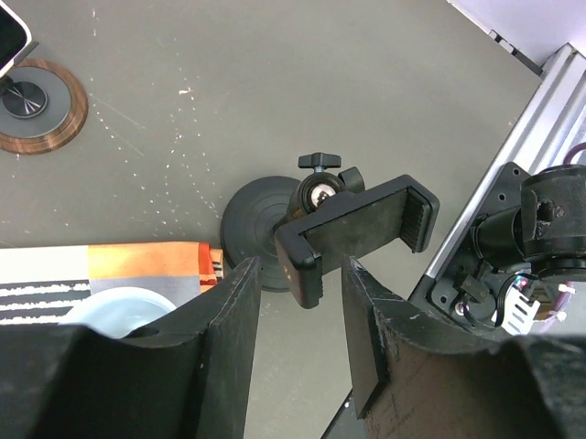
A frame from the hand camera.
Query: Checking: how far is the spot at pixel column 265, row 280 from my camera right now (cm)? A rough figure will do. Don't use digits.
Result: thirty-three centimetres
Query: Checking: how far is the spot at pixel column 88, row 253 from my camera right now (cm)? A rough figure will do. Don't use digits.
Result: thirty centimetres
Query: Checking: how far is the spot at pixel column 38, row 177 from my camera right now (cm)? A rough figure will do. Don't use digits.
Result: thirty-two centimetres
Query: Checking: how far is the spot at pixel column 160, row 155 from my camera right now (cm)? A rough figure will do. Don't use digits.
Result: thirty-five centimetres
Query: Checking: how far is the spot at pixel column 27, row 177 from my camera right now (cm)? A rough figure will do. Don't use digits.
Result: thirty-two centimetres
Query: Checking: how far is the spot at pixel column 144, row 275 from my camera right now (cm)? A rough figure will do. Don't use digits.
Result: thirty-one centimetres
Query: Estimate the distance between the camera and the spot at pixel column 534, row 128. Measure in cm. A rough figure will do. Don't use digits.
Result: forty-four centimetres
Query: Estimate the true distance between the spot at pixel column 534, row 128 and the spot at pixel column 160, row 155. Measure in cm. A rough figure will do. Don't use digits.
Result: forty-four centimetres
